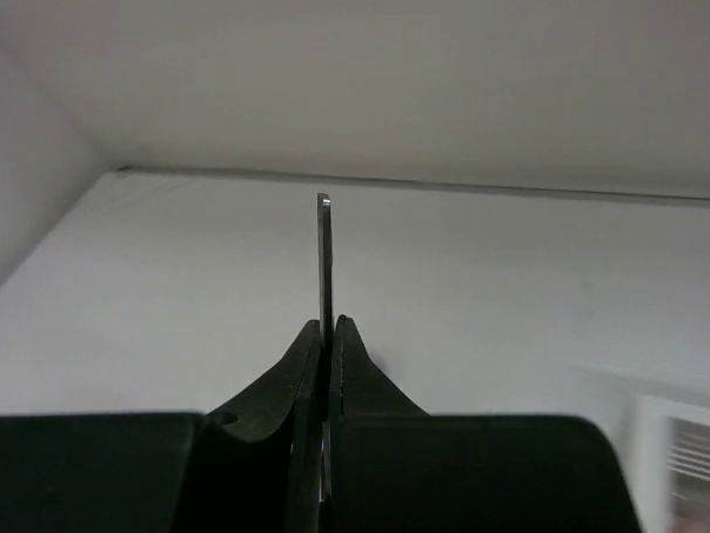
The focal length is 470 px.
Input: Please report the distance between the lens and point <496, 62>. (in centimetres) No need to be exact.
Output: 46 cm from the camera.
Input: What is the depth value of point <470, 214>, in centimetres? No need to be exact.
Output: About 55 cm.
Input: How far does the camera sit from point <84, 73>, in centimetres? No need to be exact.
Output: Around 71 cm.
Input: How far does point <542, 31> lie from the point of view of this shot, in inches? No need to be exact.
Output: About 16 in from the camera.
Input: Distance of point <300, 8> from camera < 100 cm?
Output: yes
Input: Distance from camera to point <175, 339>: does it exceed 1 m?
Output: no
